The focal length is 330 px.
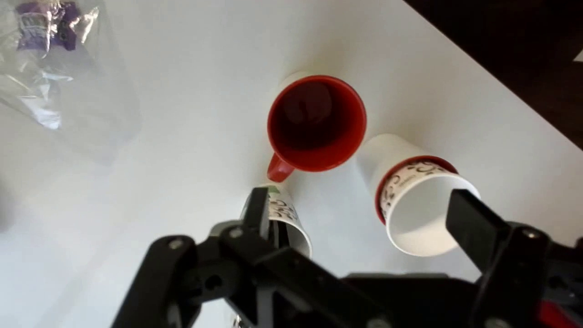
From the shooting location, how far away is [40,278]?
18.34 inches

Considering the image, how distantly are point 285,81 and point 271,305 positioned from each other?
31.6 centimetres

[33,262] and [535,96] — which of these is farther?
[535,96]

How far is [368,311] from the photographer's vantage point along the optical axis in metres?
0.073

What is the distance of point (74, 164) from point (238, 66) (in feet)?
0.771

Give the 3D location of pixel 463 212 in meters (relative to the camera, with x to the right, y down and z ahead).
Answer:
(0.074, 0.021, 0.146)

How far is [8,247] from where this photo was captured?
444mm

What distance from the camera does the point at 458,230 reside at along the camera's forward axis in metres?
0.151

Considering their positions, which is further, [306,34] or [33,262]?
[33,262]

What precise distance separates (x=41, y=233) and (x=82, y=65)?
23.4 centimetres

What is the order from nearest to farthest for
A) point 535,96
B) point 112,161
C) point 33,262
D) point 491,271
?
point 491,271 < point 112,161 < point 33,262 < point 535,96

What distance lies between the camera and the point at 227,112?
0.394 metres

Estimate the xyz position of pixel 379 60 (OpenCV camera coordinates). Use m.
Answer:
(0.098, -0.120, 0.383)

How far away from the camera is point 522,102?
413 mm

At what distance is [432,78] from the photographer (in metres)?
0.395

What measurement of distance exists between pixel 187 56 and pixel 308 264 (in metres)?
0.335

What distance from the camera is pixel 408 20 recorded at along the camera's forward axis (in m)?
0.369

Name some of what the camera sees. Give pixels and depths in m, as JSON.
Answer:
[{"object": "red-lined mug", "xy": [316, 122], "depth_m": 0.402}, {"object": "paper cup", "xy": [387, 152], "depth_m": 0.351}]
